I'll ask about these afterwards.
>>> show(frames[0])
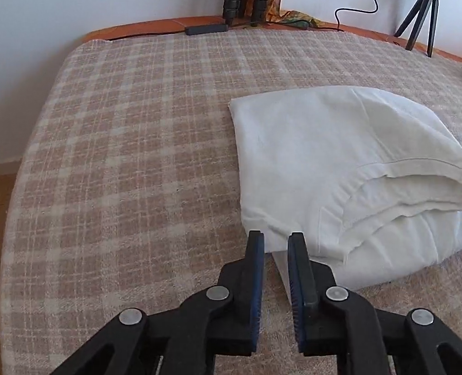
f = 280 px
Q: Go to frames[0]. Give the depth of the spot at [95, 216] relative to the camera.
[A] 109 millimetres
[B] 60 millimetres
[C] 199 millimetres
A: C
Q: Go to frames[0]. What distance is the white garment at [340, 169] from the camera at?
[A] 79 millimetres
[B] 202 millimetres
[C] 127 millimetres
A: B
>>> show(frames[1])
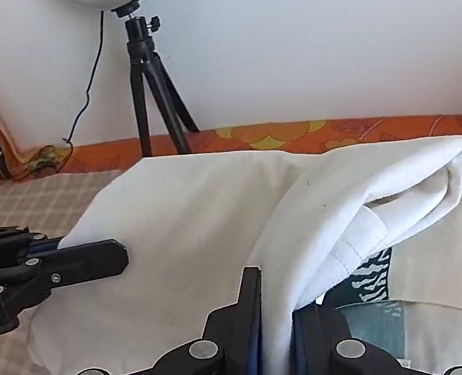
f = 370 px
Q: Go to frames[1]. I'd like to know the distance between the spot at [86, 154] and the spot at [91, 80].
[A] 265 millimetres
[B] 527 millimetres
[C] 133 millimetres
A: C
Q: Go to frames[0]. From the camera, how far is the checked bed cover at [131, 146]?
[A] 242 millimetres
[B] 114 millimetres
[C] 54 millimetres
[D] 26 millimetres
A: A
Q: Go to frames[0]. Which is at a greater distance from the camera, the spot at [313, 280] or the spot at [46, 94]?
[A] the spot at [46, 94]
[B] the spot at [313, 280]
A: A
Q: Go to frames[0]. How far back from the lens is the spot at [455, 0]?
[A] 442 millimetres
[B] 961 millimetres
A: A
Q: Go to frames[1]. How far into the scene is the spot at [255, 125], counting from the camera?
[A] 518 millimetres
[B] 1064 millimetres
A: A
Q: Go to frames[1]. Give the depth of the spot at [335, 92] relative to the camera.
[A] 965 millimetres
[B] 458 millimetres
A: B
